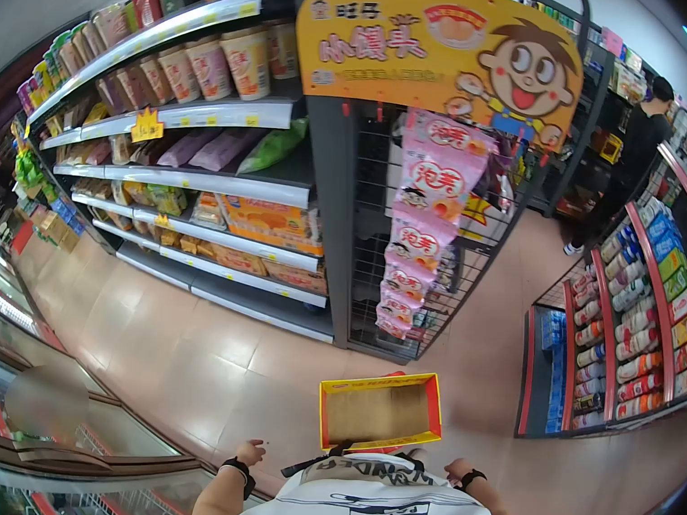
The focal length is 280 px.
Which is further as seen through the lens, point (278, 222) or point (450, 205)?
point (278, 222)

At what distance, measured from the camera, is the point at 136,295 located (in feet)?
5.196

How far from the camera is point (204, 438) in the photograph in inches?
41.39

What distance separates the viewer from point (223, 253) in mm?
1000

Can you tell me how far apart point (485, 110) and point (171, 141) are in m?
0.751

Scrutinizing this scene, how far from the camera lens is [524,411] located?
3.259 ft

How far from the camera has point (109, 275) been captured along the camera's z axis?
1.622 m

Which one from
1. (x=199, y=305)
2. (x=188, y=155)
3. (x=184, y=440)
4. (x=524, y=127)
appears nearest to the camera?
(x=524, y=127)

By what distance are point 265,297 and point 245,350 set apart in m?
0.345

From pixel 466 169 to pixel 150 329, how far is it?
73.14 inches

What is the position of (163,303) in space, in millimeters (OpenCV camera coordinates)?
(-1187, 305, 1540)

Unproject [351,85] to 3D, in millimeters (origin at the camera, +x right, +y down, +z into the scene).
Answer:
(13, -217, 302)

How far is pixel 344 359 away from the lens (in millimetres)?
1358

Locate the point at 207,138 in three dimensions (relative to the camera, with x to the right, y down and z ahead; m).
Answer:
(-0.352, -0.315, 0.615)

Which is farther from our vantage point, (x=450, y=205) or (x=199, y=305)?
(x=199, y=305)

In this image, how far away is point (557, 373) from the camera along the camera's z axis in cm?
98.7

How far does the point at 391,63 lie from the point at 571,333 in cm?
125.1

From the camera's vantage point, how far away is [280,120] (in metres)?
0.408

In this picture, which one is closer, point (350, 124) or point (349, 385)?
point (350, 124)

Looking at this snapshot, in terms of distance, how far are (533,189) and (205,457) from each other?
8.867 feet

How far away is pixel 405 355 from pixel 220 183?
1.062 m

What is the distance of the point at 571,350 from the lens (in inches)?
32.78

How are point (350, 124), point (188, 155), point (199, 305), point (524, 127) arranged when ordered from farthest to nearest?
point (199, 305) → point (188, 155) → point (350, 124) → point (524, 127)
